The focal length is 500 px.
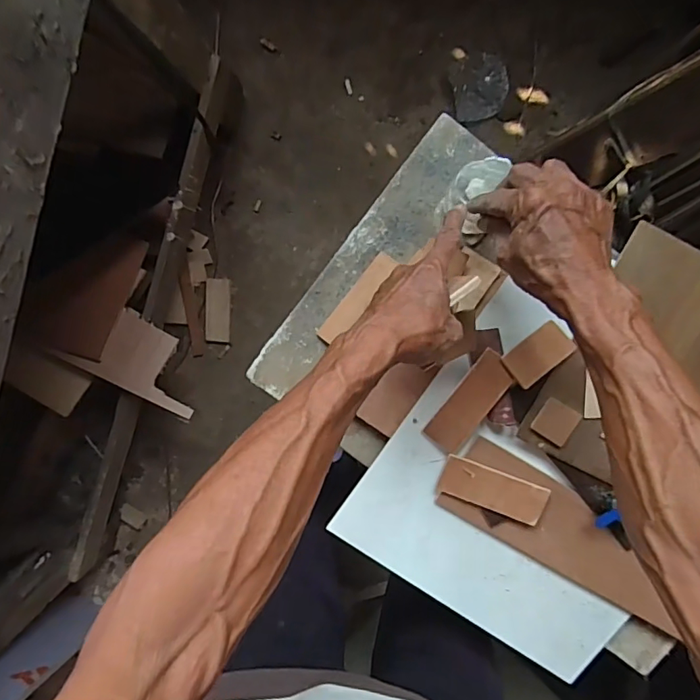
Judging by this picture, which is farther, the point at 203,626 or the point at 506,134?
the point at 506,134

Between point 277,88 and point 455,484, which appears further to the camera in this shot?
point 277,88

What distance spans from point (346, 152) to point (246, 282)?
352 millimetres

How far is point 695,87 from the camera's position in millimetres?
609

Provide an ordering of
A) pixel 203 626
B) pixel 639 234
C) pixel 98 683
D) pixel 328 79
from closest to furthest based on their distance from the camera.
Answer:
pixel 98 683 → pixel 203 626 → pixel 639 234 → pixel 328 79

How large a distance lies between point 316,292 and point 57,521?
949mm

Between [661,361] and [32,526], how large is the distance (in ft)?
3.94

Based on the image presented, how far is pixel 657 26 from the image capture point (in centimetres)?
97.6

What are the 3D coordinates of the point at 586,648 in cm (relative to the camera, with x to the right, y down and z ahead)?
(26.8, 33.8, 56.9)

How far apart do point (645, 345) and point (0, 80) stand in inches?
22.29

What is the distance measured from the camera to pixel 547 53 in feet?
3.31

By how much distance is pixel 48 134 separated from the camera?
1.713ft

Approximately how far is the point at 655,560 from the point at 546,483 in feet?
0.80

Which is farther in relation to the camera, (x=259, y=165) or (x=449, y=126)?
(x=259, y=165)

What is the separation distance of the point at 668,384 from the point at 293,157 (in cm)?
94.2

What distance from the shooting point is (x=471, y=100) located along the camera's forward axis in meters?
1.03

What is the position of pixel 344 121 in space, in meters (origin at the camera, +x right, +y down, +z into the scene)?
(-0.012, -0.483, 1.062)

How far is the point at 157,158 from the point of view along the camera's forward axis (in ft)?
3.33

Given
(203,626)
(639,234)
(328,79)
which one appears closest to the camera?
(203,626)

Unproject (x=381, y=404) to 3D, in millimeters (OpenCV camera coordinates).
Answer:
(33, 58, 533)

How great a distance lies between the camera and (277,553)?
28.0 centimetres

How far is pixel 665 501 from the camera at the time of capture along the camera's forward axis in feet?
0.92

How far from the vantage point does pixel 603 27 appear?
3.218 feet
